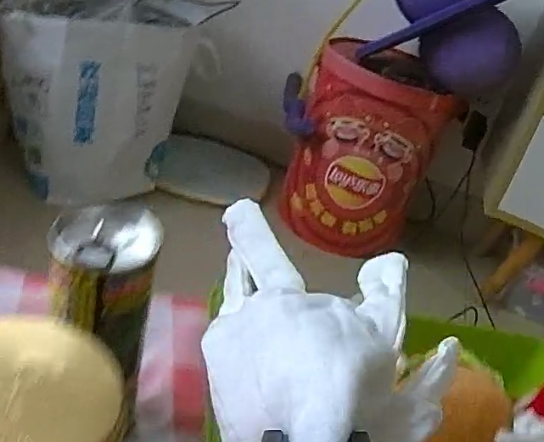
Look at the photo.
Which one is more distant from the lens: the red snack bucket seen at 364,153 or the tin can seen at 105,272?
The red snack bucket.

Could you check if the green bin seen at 525,353 is closer to the camera than 22 cm?
No.

What's the distance to the plastic bag seen at 92,103 from the camera position?
About 100.7 cm.

I need to know: is the white cloth glove seen at 305,374 nearer the camera than the orange plush seen at 466,421 is?
Yes.

Estimate, in the real 3D scene, the distance from the orange plush seen at 466,421 to the tin can seen at 105,272.
About 18.1 cm.

The gold-lidded jar seen at 20,408 — depth?
About 21.7 cm.

Depth to the spot at pixel 66,310, please.
About 28.0 cm.

Which is further off, the spot at pixel 25,401 or the spot at pixel 313,177?
The spot at pixel 313,177.

